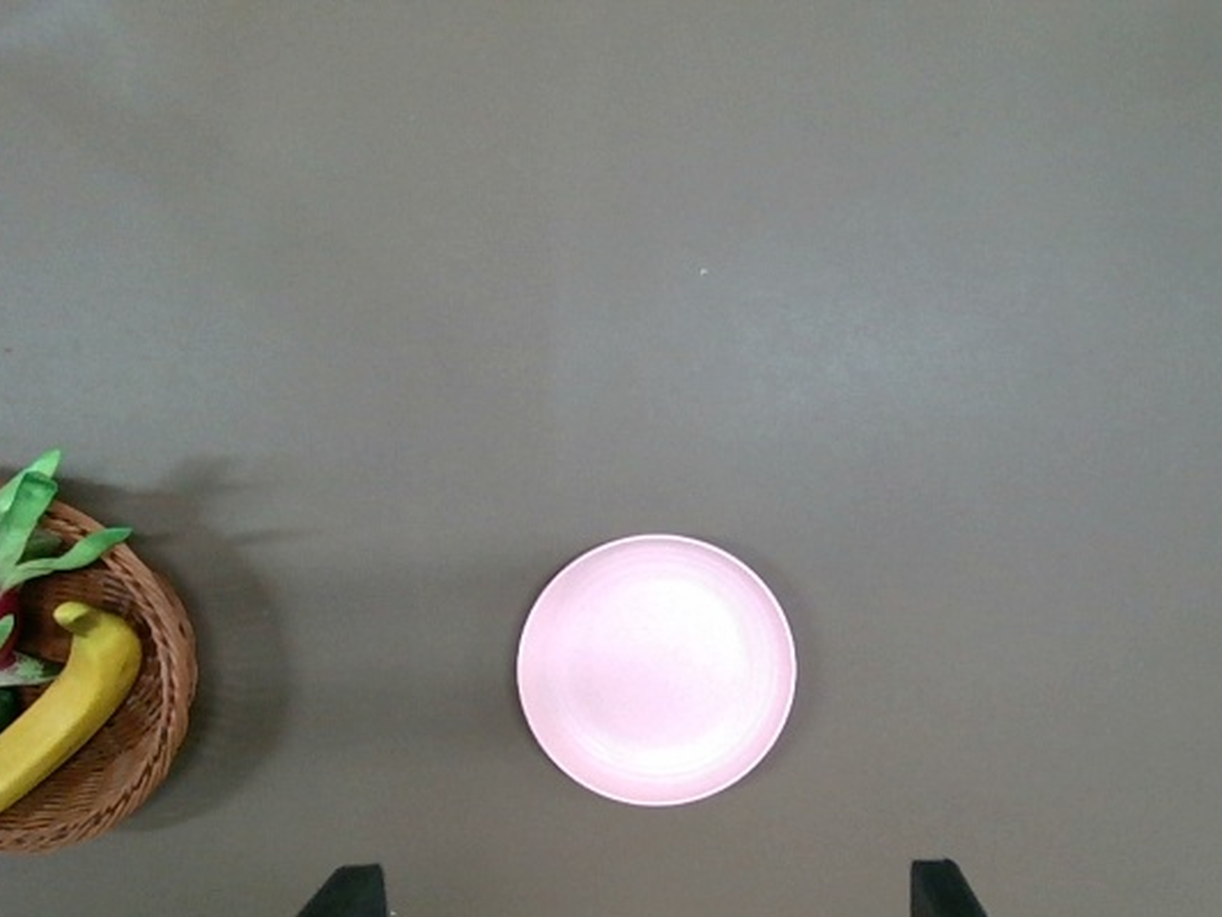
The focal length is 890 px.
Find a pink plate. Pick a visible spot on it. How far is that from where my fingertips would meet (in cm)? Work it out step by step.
Where the fingertips would meet: pixel (649, 879), depth ≈ 16.4 cm
Pink plate: pixel (658, 669), depth ≈ 64.6 cm
Ahead = object depth - fingertip depth = 64.6 - 16.4 = 48.2 cm
Right of the fingertips ≈ -2.6 cm
Down from the fingertips ≈ 2.3 cm
Straight-line distance = √(ahead² + right² + down²) = √(48.2² + (-2.6)² + 2.3²) = 48.3 cm
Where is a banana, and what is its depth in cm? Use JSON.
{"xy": [49, 718], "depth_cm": 58.4}
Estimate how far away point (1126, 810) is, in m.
0.681
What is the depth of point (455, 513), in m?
0.634
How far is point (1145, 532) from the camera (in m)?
0.654
